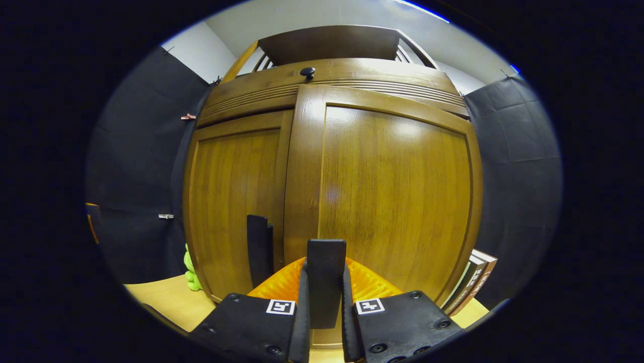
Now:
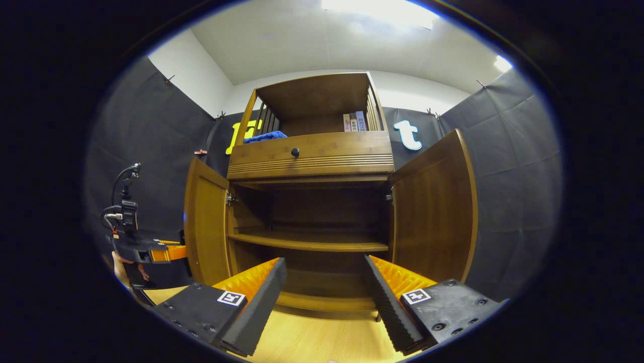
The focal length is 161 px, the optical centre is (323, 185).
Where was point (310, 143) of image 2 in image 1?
[331, 66]
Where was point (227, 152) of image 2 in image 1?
hidden
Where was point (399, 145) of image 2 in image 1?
hidden
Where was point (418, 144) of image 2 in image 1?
hidden
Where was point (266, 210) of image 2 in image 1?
hidden
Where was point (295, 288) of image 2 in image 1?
hidden
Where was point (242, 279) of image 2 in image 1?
on the gripper
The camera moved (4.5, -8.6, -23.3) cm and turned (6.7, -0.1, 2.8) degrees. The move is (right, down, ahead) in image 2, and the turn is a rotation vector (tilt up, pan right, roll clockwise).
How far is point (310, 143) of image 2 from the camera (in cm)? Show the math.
In image 1: (331, 66)
Lens distortion: too large to triangulate
Depth ≈ 49.8 cm
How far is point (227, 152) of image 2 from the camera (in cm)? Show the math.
In image 1: hidden, so can't triangulate
Depth ≈ 105.0 cm
